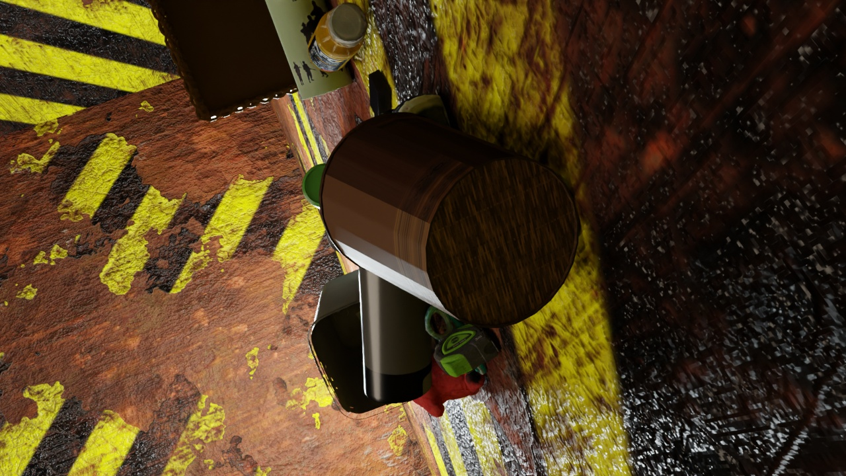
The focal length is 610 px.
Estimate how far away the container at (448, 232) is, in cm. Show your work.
Edges: (329, 155), (568, 276)
Physical span ≈ 18.3 cm
Span in the image = sqrt((568 - 329)^2 + (276 - 155)^2) = 268 px
Depth = focal length * physical span / span in the image = 610 * 18.3 / 268 = 41.7 cm
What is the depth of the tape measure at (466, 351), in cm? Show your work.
Edges: (436, 363), (494, 334)
Physical span ≈ 7.1 cm
Span in the image = sqrt((494 - 436)^2 + (363 - 334)^2) = 65 px
Depth = focal length * physical span / span in the image = 610 * 7.1 / 65 = 66.6 cm
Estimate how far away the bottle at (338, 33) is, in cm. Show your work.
Edges: (355, 4), (320, 70)
Physical span ≈ 8.5 cm
Span in the image = sqrt((355 - 320)^2 + (70 - 4)^2) = 75 px
Depth = focal length * physical span / span in the image = 610 * 8.5 / 75 = 69.1 cm
